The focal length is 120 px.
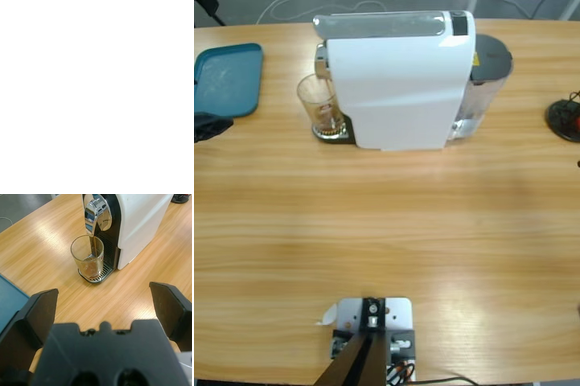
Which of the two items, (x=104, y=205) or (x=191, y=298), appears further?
(x=191, y=298)

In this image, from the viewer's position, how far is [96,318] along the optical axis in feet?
1.02

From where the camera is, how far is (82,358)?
4.3 centimetres

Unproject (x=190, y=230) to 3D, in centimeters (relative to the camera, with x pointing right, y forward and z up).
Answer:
(34.2, 41.8, 21.4)

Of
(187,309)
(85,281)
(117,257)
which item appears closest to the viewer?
(187,309)

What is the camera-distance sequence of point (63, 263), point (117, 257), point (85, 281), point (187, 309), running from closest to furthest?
point (187, 309) → point (117, 257) → point (85, 281) → point (63, 263)

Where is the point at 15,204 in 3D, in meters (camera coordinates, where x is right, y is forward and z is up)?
(-1.131, 1.761, 1.204)

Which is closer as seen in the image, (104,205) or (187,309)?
(187,309)

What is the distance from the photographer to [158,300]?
99 millimetres

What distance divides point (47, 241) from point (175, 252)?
16.74 inches

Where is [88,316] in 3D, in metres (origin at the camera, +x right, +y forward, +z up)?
(-0.021, 0.314, -0.071)

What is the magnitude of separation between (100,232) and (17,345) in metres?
0.25

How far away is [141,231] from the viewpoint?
27.9 cm

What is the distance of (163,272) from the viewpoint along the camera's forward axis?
14.00 inches

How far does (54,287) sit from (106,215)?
235 millimetres

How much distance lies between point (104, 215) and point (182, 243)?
34.1cm

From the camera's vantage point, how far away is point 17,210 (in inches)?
67.13

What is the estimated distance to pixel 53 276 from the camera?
0.37m

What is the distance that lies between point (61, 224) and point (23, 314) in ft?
1.52

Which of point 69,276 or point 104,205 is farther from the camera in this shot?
point 69,276

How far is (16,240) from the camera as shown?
0.43 meters

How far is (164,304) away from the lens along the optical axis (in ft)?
0.29

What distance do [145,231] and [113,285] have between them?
15.7cm
